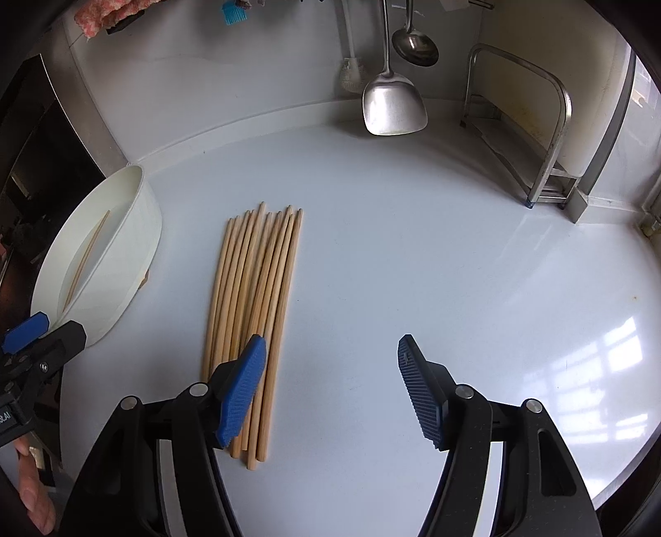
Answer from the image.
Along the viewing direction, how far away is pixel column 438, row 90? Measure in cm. 31.2 centimeters
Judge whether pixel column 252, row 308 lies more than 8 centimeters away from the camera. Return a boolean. true
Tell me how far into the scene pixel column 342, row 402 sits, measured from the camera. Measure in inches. 6.5 inches
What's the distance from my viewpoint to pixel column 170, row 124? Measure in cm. 33.2 centimeters
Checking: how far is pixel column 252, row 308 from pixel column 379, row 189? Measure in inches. 7.3 inches
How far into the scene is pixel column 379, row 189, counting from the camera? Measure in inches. 10.6 inches
